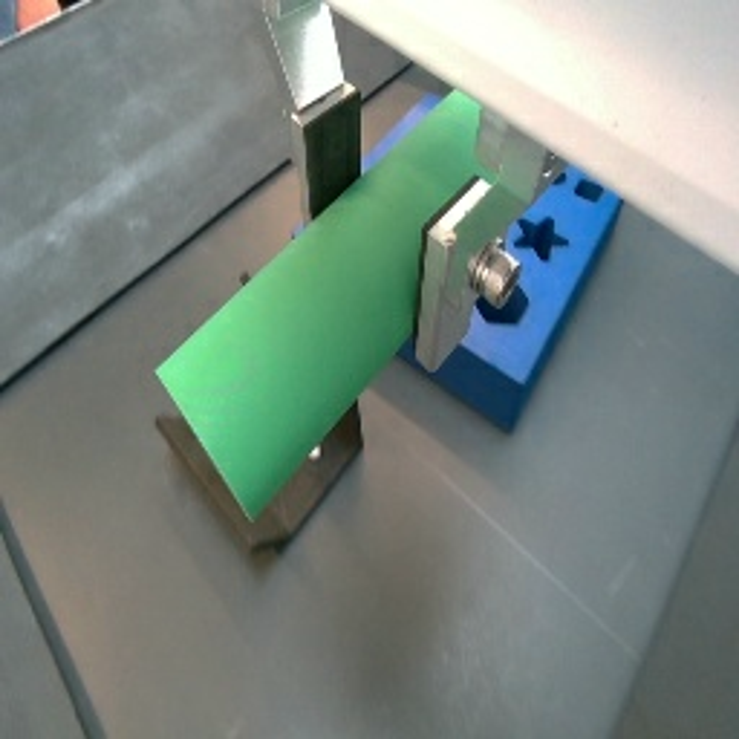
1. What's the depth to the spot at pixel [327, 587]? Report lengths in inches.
Looks like 12.2 inches.
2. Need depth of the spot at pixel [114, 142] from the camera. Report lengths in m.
The depth is 0.473 metres.
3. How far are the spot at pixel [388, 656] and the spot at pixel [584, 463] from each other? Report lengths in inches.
roughly 7.1 inches
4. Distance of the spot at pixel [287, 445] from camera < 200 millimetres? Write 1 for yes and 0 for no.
1
